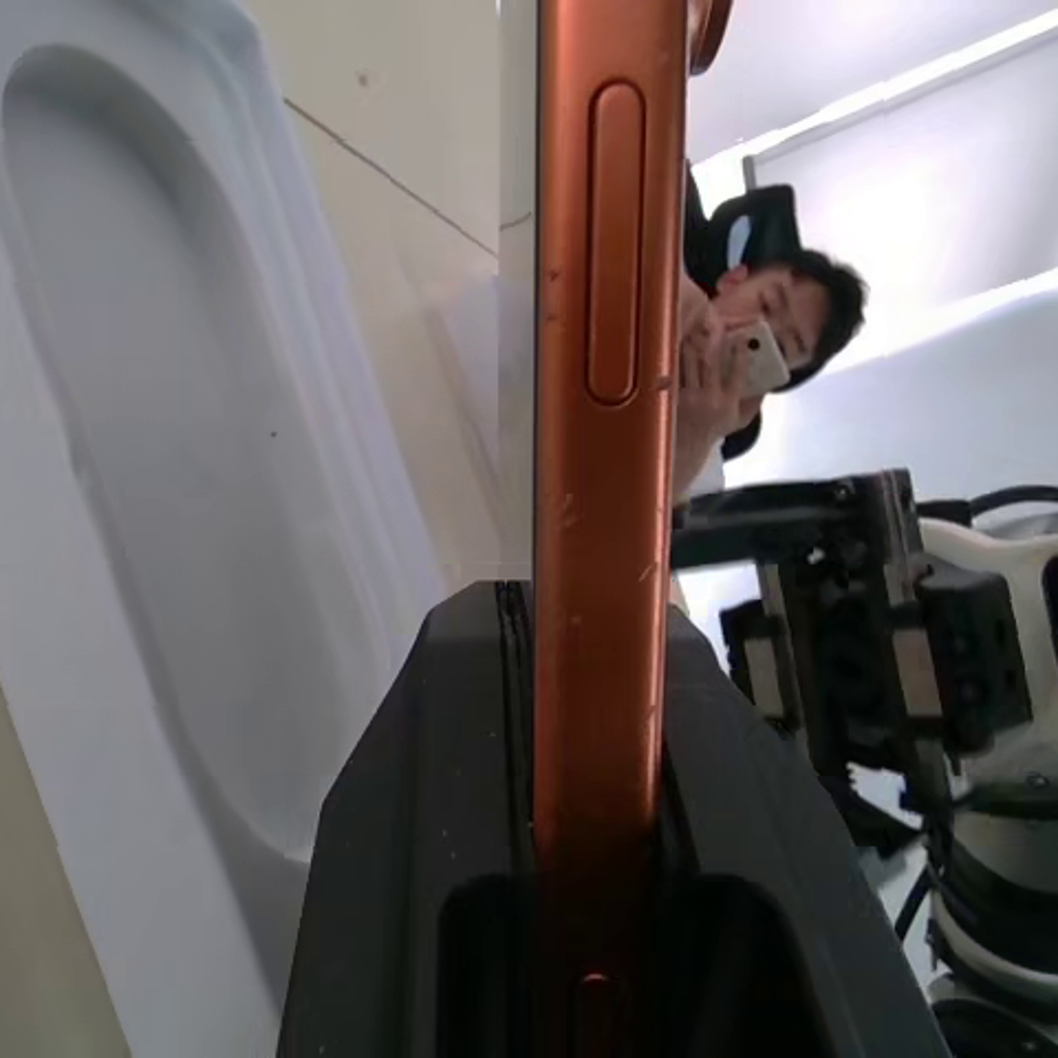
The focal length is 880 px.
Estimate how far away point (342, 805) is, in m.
0.064
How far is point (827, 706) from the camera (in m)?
0.196
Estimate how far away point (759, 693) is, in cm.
20.4
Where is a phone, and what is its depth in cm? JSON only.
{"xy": [757, 342], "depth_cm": 96.7}
